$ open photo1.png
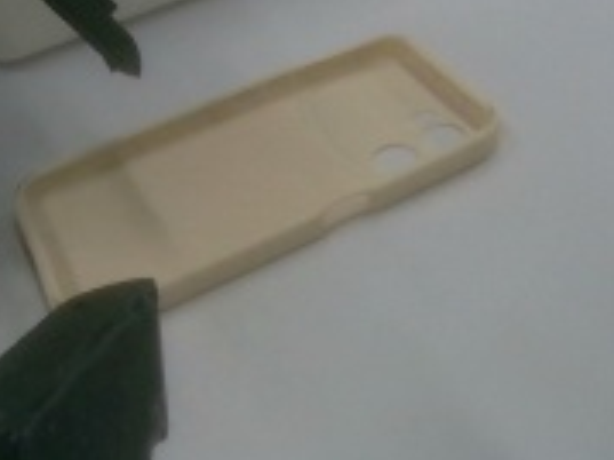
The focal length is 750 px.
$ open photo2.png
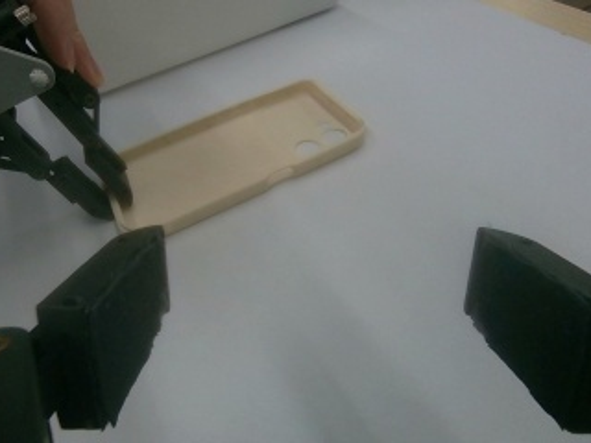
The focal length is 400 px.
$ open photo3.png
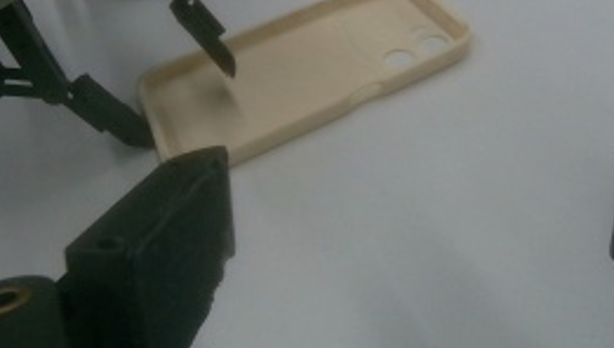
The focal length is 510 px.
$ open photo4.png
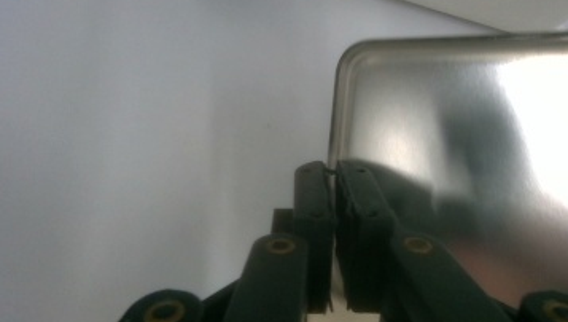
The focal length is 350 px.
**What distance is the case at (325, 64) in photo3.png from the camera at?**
27.4 cm.

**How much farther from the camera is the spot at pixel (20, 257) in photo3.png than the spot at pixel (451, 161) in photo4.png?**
13.2 cm.

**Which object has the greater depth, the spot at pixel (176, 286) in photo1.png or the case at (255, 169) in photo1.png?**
The case at (255, 169) in photo1.png.

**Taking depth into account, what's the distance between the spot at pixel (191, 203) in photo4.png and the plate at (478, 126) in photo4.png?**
12.5 cm.

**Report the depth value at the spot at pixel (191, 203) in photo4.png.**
16.7 cm.

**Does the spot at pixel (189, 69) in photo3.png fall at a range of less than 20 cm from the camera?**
No.

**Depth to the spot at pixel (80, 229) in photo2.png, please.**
23.7 cm.

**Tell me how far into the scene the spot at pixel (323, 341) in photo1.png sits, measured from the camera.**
22.5 cm.

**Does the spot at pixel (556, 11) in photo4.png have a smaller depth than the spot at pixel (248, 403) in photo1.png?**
No.

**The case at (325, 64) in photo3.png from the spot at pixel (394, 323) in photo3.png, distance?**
14.5 cm.

